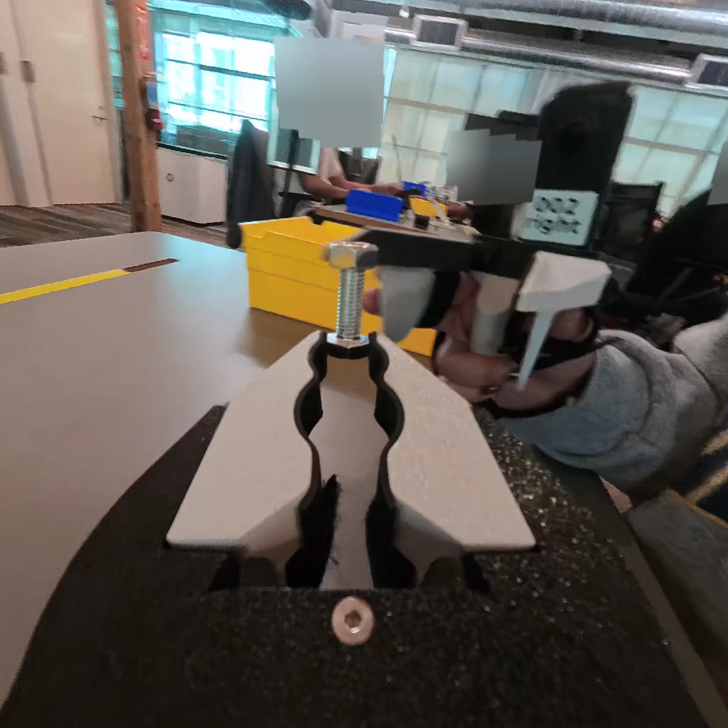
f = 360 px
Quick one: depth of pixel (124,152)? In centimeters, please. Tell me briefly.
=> Pixel (124,152) is at a depth of 429.5 centimeters.
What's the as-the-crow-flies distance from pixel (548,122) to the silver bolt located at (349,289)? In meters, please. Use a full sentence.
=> The real-world distance between pixel (548,122) and the silver bolt located at (349,289) is approximately 0.170 meters.
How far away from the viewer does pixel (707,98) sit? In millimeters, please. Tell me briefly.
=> Measured from the camera, pixel (707,98) is 5175 millimeters away.
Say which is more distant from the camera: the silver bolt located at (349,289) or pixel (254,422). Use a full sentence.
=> Of the silver bolt located at (349,289) and pixel (254,422), the one farther from the camera is the silver bolt located at (349,289).
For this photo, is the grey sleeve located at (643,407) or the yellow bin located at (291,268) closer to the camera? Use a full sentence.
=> Between the grey sleeve located at (643,407) and the yellow bin located at (291,268), the lens is nearest to the grey sleeve.
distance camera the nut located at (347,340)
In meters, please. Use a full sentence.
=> Measured from the camera, the nut located at (347,340) is 0.136 meters away.
